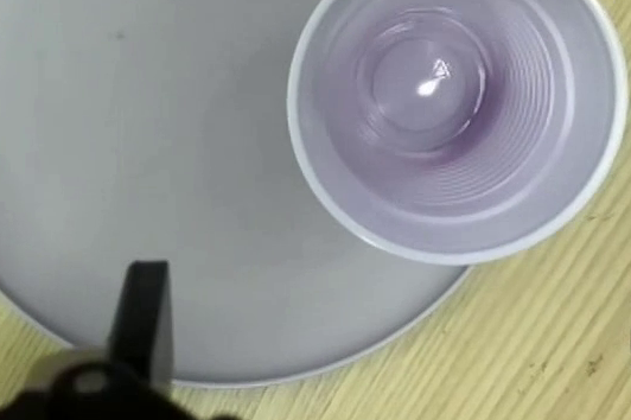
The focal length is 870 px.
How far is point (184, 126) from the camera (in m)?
0.374
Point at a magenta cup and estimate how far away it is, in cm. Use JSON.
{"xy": [457, 88], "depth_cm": 35.9}
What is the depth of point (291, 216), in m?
0.374
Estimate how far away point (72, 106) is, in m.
0.376
